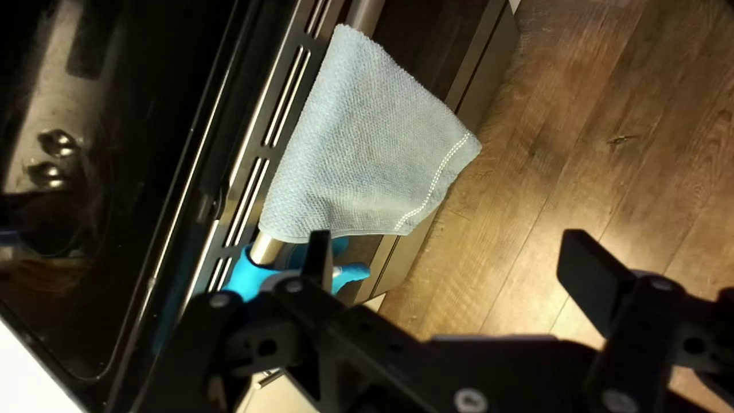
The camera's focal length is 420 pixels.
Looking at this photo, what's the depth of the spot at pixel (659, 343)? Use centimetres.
8.7
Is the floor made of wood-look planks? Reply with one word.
Yes
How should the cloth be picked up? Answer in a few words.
Pinch a loose edge and lift gently.
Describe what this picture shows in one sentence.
A pale cloth hangs over the handle of a black and metallic oven above a wood-look floor, with a bright blue object beside it and dark gripper parts in the foreground.
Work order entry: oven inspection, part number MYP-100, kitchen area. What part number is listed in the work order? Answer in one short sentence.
The part number listed is MYP-100.
